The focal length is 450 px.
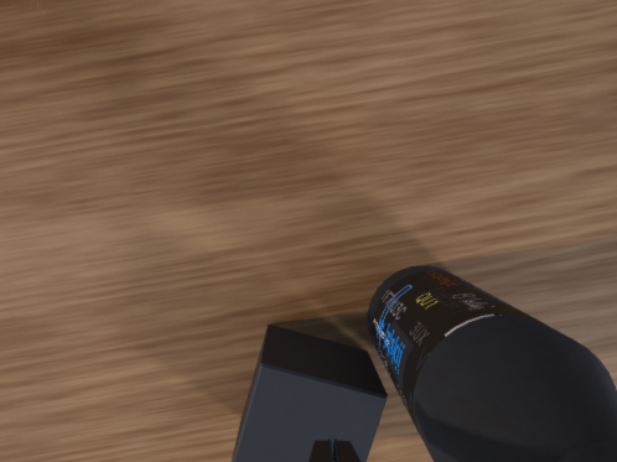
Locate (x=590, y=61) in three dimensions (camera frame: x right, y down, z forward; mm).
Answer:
(138, -83, 226)

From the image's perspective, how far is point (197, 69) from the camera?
0.220 metres

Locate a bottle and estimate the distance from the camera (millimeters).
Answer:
(524, 419), 106 millimeters

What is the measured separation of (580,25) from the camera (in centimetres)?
22.4

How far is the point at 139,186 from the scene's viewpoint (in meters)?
0.225

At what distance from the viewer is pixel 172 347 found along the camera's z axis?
0.233 m

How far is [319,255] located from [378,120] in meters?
0.073

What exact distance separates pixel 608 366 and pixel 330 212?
0.568 ft

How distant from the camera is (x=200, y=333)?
233 mm

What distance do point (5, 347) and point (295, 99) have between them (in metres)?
0.196

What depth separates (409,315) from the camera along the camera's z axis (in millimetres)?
176

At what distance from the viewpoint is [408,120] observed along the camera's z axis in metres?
0.226

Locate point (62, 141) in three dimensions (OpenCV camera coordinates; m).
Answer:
(-0.120, -0.043, 0.221)

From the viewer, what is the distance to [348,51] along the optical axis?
222 mm

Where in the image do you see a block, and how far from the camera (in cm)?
(304, 409), 18.2 cm
